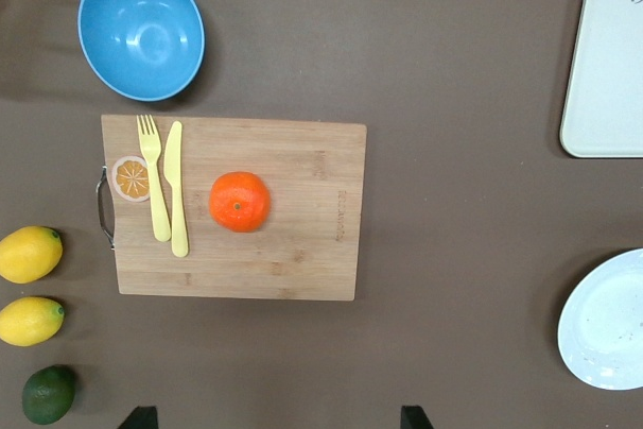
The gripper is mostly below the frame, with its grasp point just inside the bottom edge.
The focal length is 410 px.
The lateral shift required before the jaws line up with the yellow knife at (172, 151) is 15.9 centimetres to the left.
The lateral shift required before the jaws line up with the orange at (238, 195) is 7.0 centimetres to the left.
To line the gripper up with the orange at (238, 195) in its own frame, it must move 10.8 centimetres up.
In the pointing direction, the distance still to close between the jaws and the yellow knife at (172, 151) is 36.7 centimetres.
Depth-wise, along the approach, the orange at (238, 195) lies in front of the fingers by 32.5 centimetres.
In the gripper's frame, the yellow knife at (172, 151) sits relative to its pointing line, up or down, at 16.6 centimetres up.
